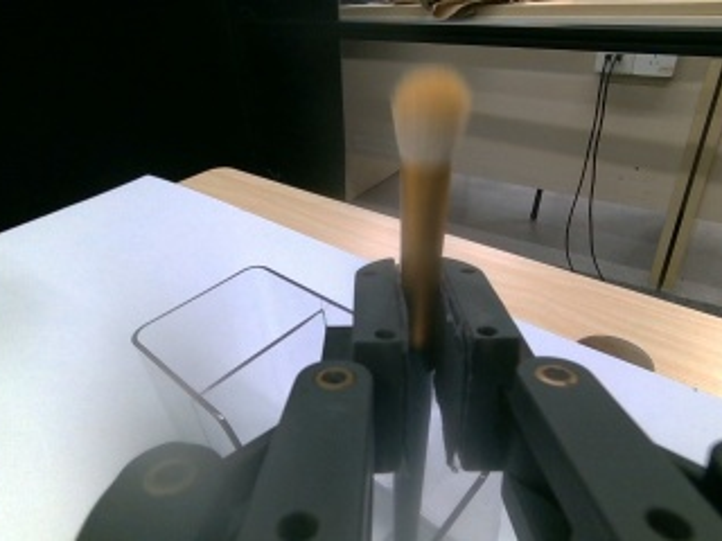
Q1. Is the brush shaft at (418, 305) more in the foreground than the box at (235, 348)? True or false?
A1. true

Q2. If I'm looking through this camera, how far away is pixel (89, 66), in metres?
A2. I'd estimate 1.035 m.

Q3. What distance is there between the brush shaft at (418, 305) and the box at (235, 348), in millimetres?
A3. approx 141 mm

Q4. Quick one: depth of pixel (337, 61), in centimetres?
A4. It's roughly 122.5 cm from the lens.

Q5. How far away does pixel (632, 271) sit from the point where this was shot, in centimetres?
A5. The depth is 141.6 cm.

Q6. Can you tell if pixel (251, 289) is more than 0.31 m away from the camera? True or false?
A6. false

